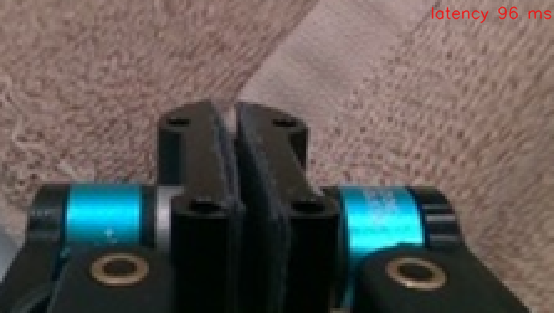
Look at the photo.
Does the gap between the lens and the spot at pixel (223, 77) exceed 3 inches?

Yes.

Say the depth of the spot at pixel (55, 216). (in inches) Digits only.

3.2

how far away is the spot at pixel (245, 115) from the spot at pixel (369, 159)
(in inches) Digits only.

1.0

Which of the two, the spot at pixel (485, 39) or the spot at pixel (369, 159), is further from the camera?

spot at pixel (485, 39)

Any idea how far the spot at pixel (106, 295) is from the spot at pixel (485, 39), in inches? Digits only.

4.1

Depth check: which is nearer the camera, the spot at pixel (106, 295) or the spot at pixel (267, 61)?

spot at pixel (106, 295)

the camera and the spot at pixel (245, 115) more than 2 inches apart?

Yes.

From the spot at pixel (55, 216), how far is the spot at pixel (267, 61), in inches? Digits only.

2.6

